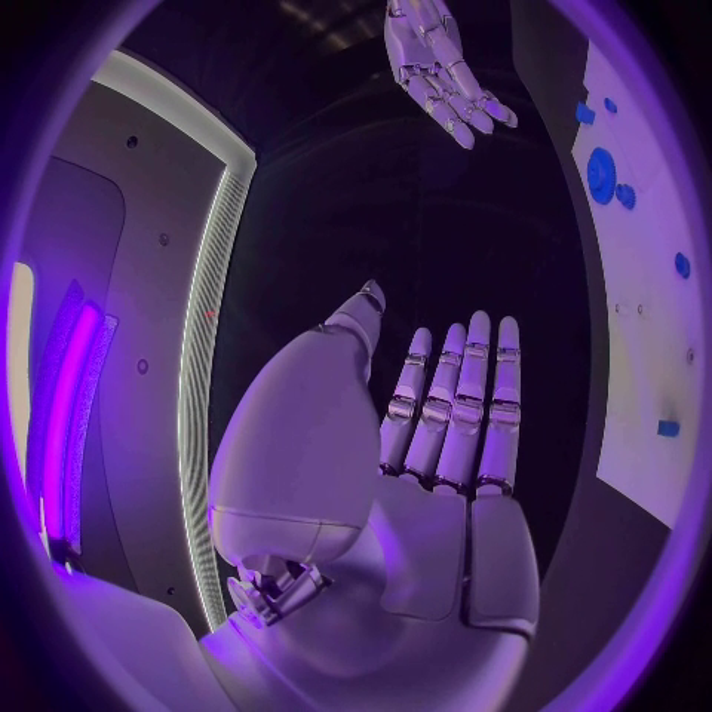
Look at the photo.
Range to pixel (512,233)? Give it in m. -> 0.379 metres or so.
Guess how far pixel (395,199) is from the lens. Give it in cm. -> About 54.3 centimetres from the camera.
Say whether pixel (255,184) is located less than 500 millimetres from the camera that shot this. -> no
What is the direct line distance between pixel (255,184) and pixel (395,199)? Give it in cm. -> Looks like 108.5 centimetres.
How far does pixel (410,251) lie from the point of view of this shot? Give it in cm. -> Roughly 50.8 centimetres.
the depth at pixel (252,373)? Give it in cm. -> 79.1 centimetres or so.
